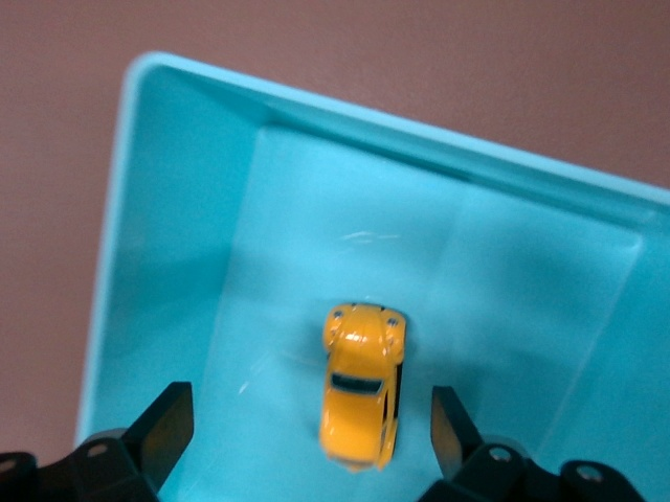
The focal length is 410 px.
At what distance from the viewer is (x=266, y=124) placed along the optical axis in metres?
0.24

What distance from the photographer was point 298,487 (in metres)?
0.29

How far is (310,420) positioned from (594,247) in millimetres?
205

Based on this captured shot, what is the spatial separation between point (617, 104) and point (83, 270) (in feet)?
1.15

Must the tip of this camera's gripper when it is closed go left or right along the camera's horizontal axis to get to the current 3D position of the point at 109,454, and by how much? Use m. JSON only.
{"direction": "left", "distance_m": 0.048}

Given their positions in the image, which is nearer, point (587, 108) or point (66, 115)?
point (587, 108)

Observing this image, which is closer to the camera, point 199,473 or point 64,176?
point 64,176

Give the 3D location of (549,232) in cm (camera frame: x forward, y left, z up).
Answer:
(22.0, -11.5, 1.2)

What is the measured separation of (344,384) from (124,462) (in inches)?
5.45

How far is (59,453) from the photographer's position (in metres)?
0.33

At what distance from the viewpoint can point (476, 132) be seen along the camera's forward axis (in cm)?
22.0

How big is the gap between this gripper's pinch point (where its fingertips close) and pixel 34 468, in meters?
0.09

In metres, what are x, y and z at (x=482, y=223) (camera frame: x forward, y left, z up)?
(0.228, -0.081, 0.018)

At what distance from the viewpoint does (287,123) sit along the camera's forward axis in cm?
23.9

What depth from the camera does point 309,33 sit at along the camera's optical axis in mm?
229

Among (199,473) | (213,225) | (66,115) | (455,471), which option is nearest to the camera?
(455,471)

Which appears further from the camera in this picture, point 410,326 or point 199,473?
point 199,473

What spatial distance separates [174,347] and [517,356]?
199mm

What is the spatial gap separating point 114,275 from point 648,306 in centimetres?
24.7

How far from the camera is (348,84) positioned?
23.0cm

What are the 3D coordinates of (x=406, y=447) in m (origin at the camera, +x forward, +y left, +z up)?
(0.266, -0.045, -0.126)

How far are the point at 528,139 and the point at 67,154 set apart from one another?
0.29m

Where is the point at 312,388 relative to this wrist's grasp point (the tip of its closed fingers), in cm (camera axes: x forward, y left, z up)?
(10.8, 0.7, -2.7)

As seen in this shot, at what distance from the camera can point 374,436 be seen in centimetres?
22.3

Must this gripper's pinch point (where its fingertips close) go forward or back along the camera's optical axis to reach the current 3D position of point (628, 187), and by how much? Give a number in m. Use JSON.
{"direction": "back", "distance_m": 0.035}

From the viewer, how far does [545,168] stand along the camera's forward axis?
0.14 m

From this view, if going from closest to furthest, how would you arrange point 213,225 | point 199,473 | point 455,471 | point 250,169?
point 455,471
point 213,225
point 250,169
point 199,473
